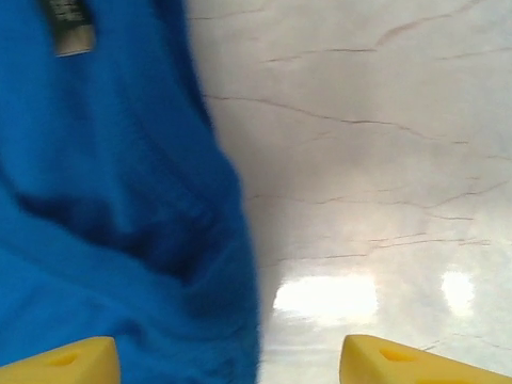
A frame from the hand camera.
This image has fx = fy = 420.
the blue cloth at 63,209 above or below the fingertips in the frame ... above
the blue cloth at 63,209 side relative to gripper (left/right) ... left
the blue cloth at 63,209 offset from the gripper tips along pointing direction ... 0.048 metres
